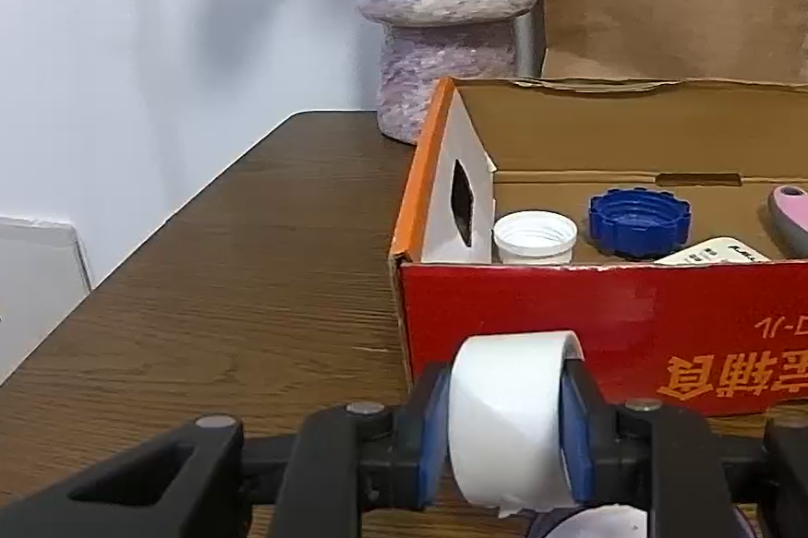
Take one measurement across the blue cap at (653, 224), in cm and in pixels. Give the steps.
Real size ≈ 5.4 cm
Edges: (587, 224), (690, 224)
Apparent size = 690 − 587 = 103 px
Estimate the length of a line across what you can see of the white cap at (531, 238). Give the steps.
Real size ≈ 4.2 cm
Edges: (492, 238), (577, 238)
Apparent size = 577 − 492 = 85 px
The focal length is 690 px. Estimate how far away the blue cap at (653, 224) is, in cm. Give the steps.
Depth = focal length × real size ÷ apparent size = 690 × 5.4 ÷ 103 = 36.2 cm
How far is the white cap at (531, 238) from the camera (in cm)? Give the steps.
Depth = focal length × real size ÷ apparent size = 690 × 4.2 ÷ 85 = 34.1 cm
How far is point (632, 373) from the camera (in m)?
0.231
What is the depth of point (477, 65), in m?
0.491
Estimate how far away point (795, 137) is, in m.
0.436
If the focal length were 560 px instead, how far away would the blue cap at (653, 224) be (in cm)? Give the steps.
Depth = focal length × real size ÷ apparent size = 560 × 5.4 ÷ 103 = 29.4 cm
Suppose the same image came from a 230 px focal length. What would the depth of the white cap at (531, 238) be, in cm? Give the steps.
Depth = focal length × real size ÷ apparent size = 230 × 4.2 ÷ 85 = 11.4 cm
